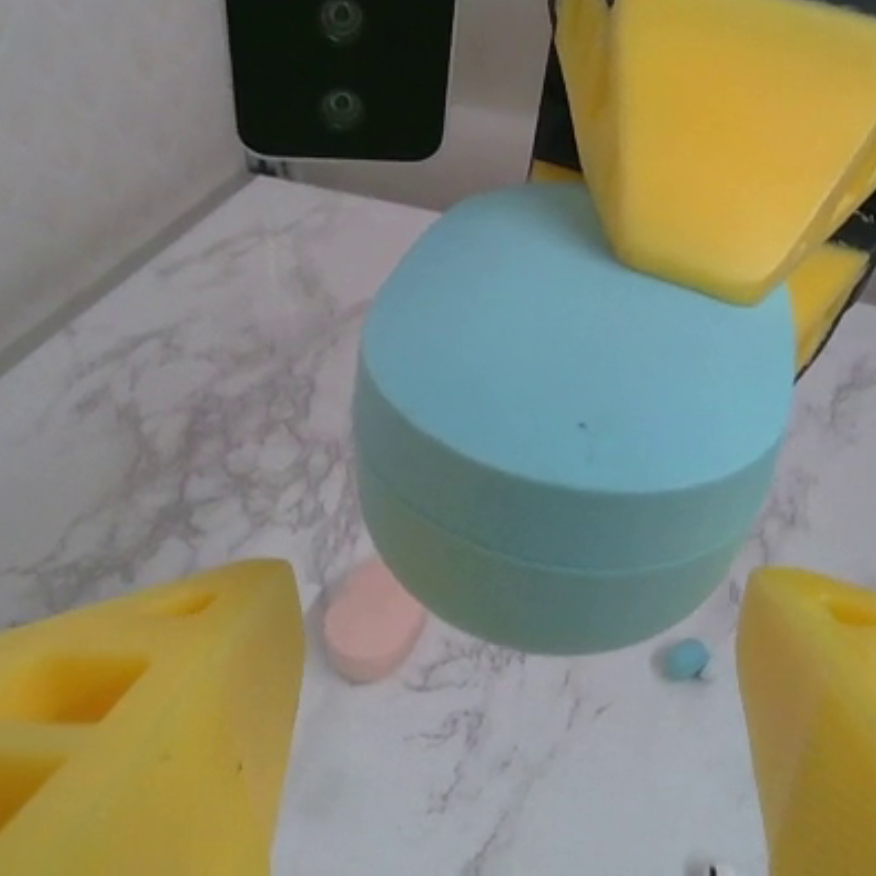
* **the teal case at column 573, row 455 aperture needed (cm):** 3.7
* **the teal case at column 573, row 455 depth from viewpoint (cm):** 6.5
